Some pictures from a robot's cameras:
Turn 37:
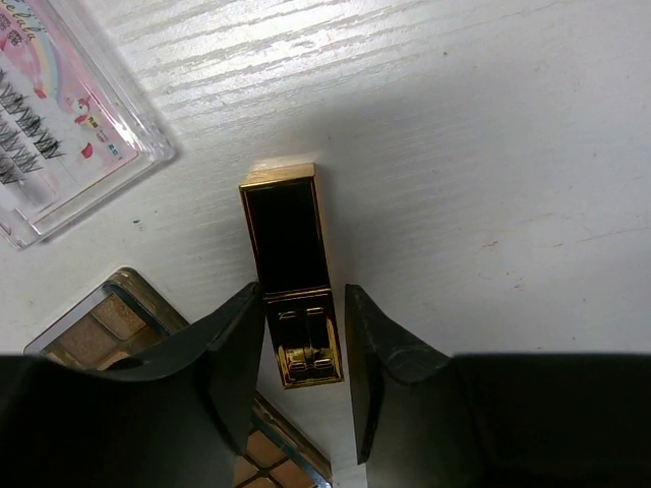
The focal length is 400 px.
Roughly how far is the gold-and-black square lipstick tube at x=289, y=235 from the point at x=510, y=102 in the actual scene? 8.4 cm
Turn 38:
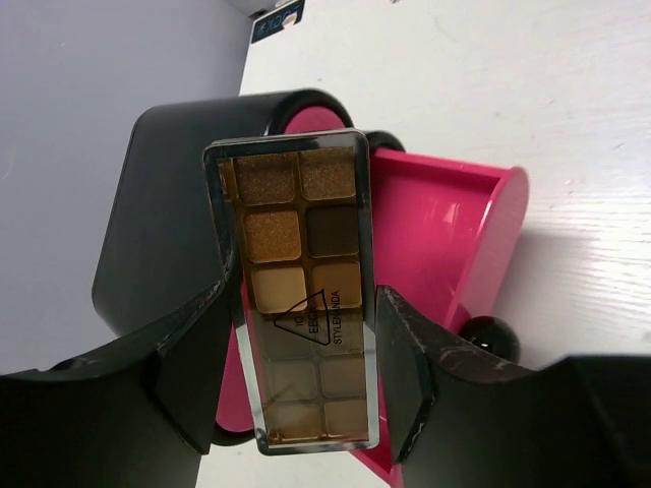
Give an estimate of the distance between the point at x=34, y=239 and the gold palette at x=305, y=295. 46.9 cm
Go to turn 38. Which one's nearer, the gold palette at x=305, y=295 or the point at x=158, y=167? the gold palette at x=305, y=295
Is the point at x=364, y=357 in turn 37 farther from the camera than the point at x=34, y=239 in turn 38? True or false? false
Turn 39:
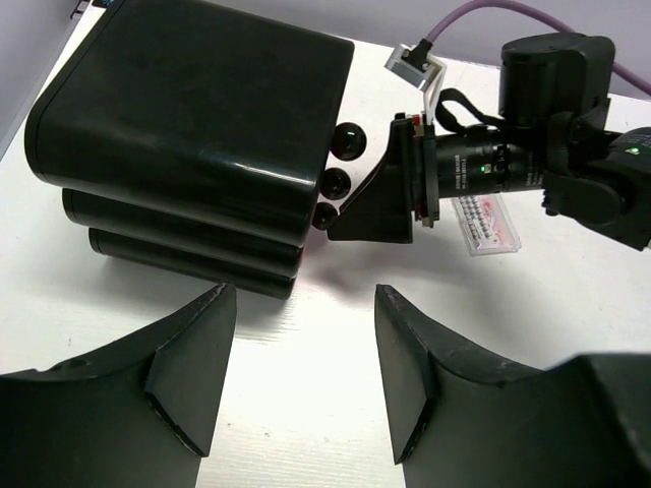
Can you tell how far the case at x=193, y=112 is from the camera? 26.8 cm
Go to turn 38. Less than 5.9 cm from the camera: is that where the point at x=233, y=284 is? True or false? false
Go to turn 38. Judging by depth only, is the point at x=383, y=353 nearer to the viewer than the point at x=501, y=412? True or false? false
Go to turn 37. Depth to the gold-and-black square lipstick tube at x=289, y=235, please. 12.5 cm
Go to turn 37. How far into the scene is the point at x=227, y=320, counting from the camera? 10.4 cm
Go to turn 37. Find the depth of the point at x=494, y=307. 15.5 cm
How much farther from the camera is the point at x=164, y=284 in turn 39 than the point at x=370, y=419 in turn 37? 32.5 cm
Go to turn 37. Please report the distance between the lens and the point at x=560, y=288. 15.3 cm
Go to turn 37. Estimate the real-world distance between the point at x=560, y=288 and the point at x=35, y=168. 19.5 cm
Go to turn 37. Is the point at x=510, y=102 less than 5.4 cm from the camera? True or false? false
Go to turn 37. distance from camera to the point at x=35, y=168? 13.3 cm
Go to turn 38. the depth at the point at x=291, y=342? 14.5 cm
